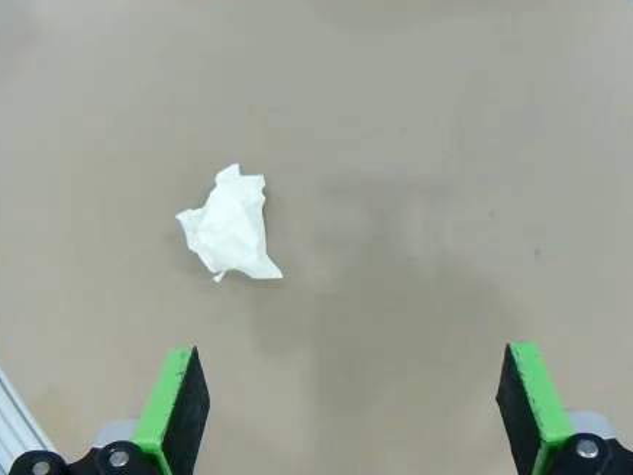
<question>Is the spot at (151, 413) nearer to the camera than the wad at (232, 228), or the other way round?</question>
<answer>The spot at (151, 413).</answer>
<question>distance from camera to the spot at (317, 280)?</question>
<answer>Approximately 14.1 inches.</answer>
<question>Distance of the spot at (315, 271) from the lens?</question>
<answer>Approximately 14.1 inches.</answer>
